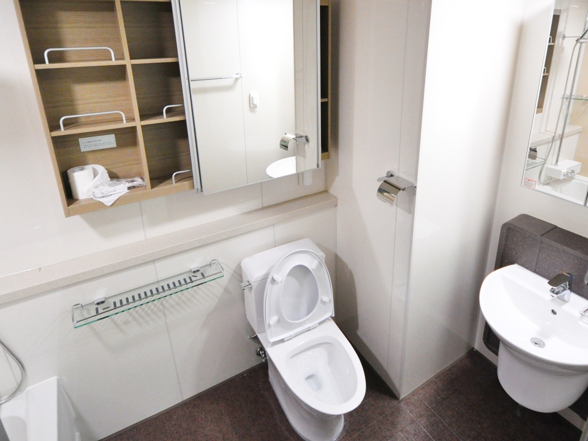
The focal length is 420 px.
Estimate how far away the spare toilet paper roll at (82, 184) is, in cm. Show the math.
Edges: (80, 166), (80, 199)
True size ~ 11.9 cm
Apparent size = 199 - 166 = 33 px
Distance from the camera = focal length * true size / apparent size = 420 * 11.9 / 33 = 151.5 cm
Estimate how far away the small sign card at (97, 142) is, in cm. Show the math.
Edges: (79, 145), (115, 140)
True size ~ 13.2 cm
Apparent size = sqrt((115 - 79)**2 + (145 - 140)**2) = 36 px
Distance from the camera = focal length * true size / apparent size = 420 * 13.2 / 36 = 154.0 cm
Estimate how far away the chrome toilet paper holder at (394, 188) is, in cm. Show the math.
Edges: (385, 174), (414, 192)
True size ~ 13.3 cm
Apparent size = sqrt((414 - 385)**2 + (192 - 174)**2) = 34 px
Distance from the camera = focal length * true size / apparent size = 420 * 13.3 / 34 = 164.3 cm
